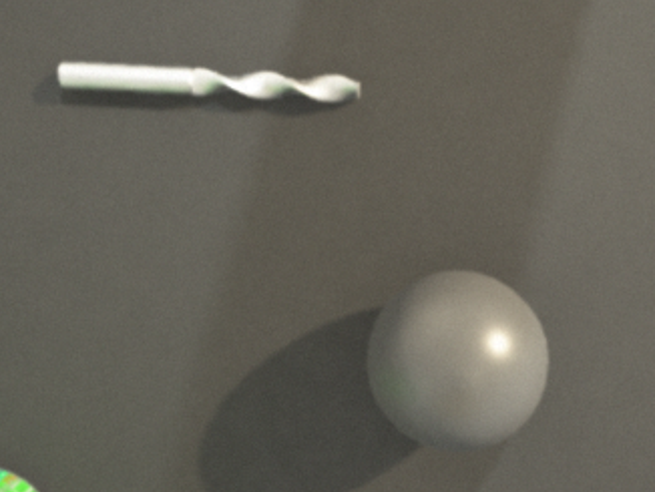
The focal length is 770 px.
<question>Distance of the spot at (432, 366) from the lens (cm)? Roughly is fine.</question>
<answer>The spot at (432, 366) sits about 22 cm away.</answer>
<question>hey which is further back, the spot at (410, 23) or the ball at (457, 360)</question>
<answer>Farther: the spot at (410, 23)</answer>
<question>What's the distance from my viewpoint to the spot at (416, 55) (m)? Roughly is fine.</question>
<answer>About 0.26 m from the camera.</answer>
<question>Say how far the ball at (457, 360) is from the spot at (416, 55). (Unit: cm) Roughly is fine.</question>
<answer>Roughly 11 cm.</answer>
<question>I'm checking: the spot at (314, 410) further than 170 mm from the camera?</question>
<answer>Yes</answer>
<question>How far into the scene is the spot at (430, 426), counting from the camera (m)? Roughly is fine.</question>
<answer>Depth: 0.22 m.</answer>
